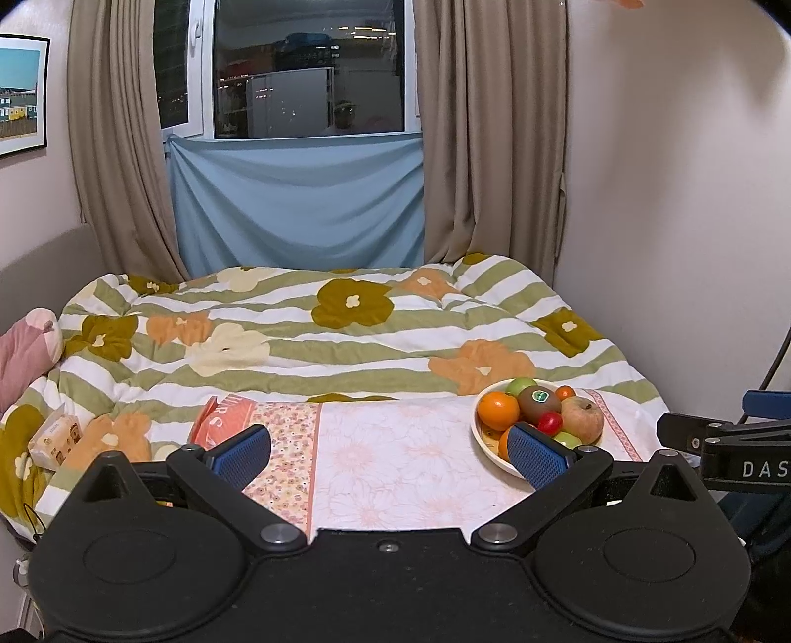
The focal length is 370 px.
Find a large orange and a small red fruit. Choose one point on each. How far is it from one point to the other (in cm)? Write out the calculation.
Large orange: at (498, 411), depth ≈ 47.3 cm
Small red fruit: at (550, 423), depth ≈ 42.0 cm
Gap in the image plane ≈ 5.4 cm
Depth gap = 47.3 - 42.0 = 5.3 cm
Distance = √(gap in the image plane² + depth gap²) = √(5.4² + 5.3²) = 7.6 cm
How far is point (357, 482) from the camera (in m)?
0.434
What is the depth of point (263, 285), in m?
1.283
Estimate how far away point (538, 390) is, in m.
0.466
